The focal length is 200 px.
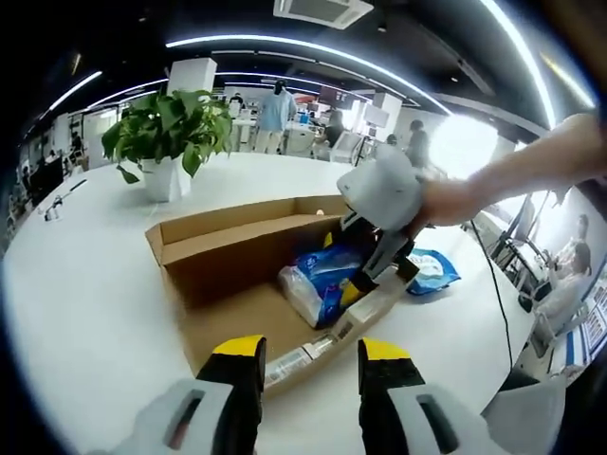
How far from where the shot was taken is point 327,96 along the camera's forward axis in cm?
240.8

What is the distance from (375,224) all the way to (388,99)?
19.654 ft

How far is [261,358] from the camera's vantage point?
83 millimetres

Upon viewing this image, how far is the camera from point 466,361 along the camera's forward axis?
0.23 m

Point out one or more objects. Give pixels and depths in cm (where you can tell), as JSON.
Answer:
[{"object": "potted plant", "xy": [166, 128], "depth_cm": 24.5}, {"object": "table", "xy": [85, 284]}]

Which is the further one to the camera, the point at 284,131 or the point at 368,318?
the point at 284,131

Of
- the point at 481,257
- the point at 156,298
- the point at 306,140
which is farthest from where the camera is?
the point at 306,140

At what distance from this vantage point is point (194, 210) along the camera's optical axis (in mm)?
409

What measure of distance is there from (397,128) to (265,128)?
440.9 cm

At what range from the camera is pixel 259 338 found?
9.5 centimetres

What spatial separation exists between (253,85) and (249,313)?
265.07 inches

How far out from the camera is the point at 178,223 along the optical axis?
0.29m

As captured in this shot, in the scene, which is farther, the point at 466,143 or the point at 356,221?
the point at 466,143

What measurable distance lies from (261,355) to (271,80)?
671.7 centimetres

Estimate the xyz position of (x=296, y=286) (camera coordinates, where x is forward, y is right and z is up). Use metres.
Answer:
(0.263, -0.022, -0.053)

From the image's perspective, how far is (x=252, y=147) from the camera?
2.54 metres

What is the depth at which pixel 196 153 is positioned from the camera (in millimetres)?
333

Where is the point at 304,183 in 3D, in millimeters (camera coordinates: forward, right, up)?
(673, -28, 221)
